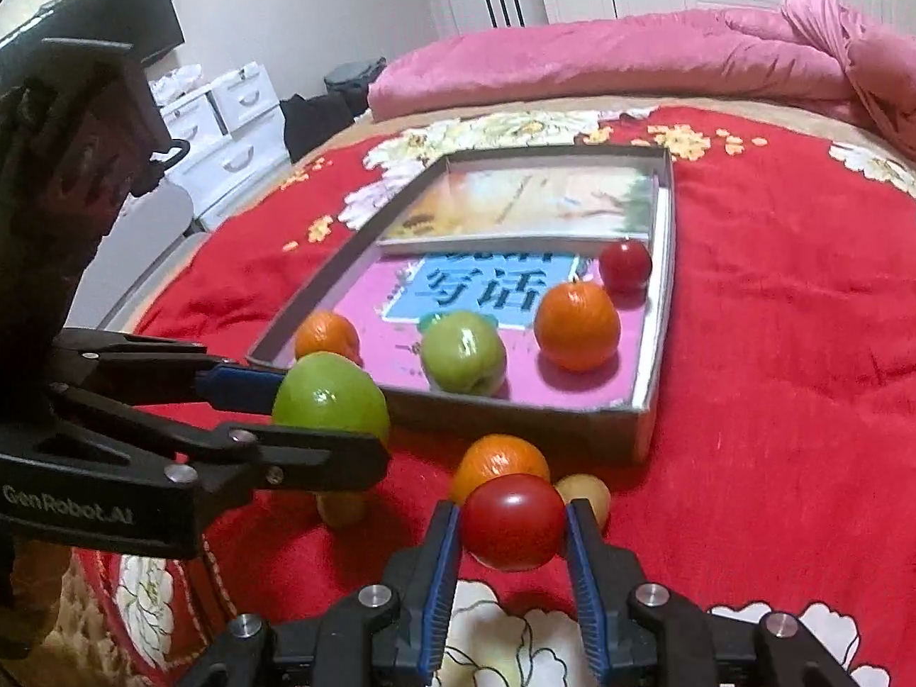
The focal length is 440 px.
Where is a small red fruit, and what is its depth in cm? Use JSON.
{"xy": [514, 523], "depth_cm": 10.9}
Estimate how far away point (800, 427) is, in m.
0.162
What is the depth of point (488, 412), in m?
0.172
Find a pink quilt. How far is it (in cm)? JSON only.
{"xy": [683, 56], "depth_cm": 49.8}
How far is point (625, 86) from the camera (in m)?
0.558
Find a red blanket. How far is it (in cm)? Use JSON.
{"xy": [868, 453], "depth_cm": 14.4}
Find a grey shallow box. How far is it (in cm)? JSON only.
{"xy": [612, 434], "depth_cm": 16.3}
